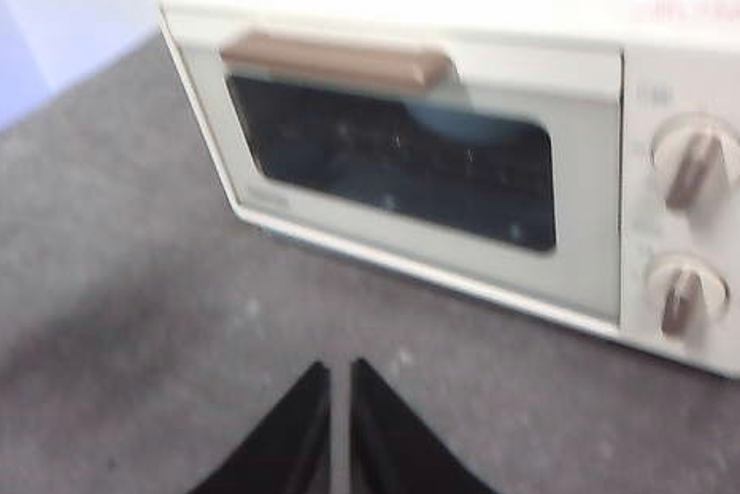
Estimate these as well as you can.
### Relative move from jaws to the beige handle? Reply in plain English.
It's 0.018 m right, 0.012 m up and 0.238 m forward.

